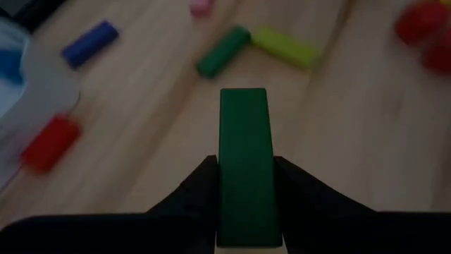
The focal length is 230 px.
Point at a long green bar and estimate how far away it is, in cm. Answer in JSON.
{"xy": [249, 229], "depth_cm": 8.1}
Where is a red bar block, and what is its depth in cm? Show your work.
Pixel: (47, 148)
Opposite edges: (38, 134), (62, 154)
Apparent span = sqrt((62 - 38)^2 + (154 - 134)^2) = 31 px
True span ≈ 3.4 cm
Distance = focal length * true span / apparent span = 230 * 3.4 / 31 = 25.2 cm
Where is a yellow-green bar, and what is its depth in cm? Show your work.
Pixel: (298, 53)
Opposite edges: (253, 33), (316, 60)
Apparent span = sqrt((316 - 253)^2 + (60 - 33)^2) = 69 px
True span ≈ 8.0 cm
Distance = focal length * true span / apparent span = 230 * 8.0 / 69 = 26.7 cm
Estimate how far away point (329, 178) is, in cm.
21.0
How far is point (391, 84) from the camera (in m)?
0.238
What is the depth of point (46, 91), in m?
0.228
